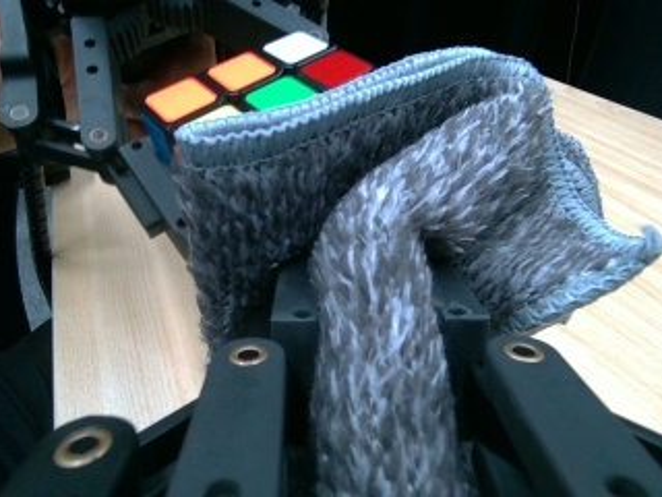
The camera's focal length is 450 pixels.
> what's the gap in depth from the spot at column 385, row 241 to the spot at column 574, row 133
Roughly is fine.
approximately 39 centimeters
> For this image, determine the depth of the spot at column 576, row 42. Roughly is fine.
approximately 130 centimeters
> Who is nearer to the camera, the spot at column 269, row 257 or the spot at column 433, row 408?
the spot at column 433, row 408
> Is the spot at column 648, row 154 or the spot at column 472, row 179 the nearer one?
the spot at column 472, row 179
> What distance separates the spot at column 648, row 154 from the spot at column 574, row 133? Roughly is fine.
approximately 7 centimeters
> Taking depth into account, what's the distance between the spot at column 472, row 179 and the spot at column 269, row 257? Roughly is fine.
approximately 4 centimeters
